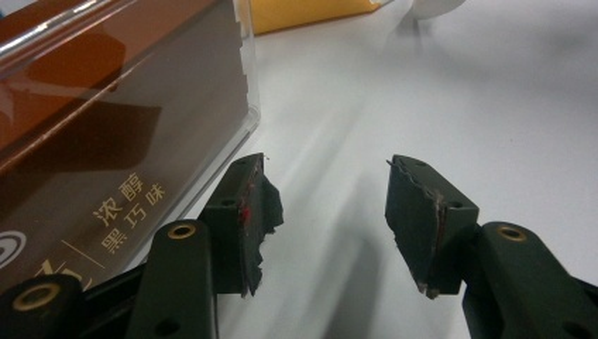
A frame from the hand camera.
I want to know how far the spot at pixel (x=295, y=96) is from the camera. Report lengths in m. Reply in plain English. I'd estimate 0.160 m.
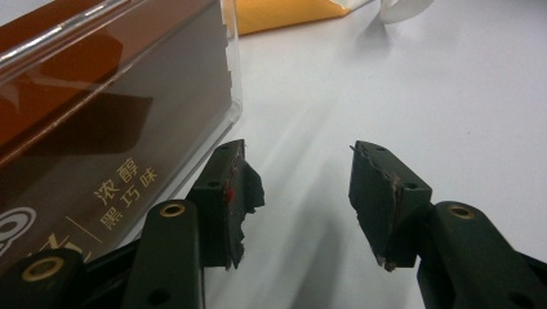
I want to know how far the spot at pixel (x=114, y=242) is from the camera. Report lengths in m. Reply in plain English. I'd estimate 0.096 m.
